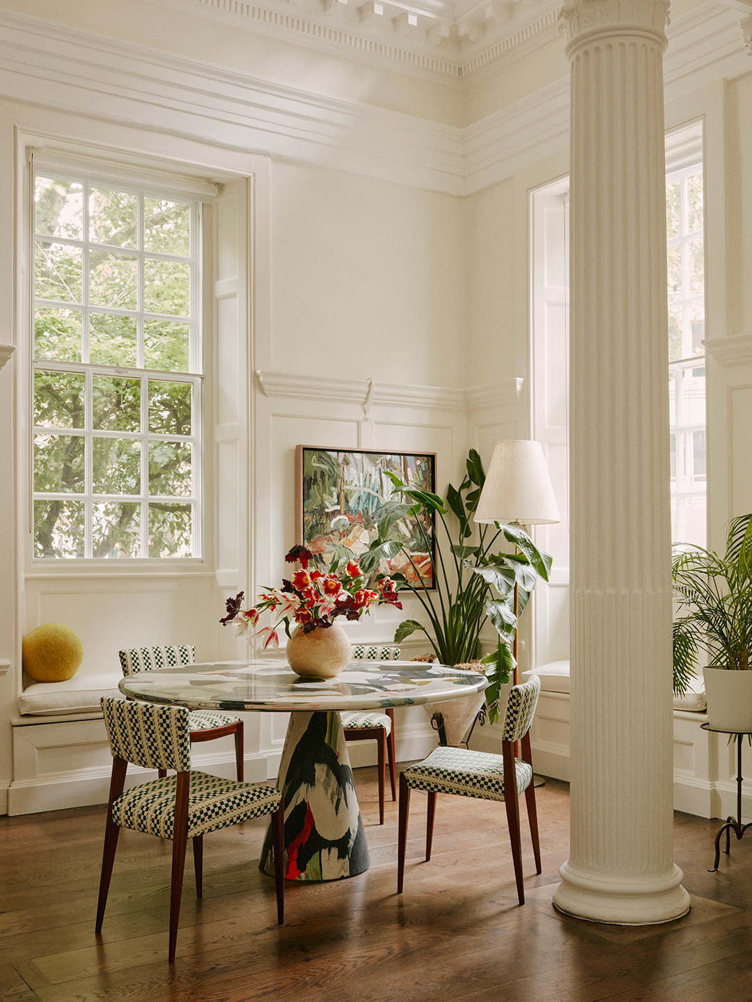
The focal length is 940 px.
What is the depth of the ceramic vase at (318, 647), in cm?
388.3
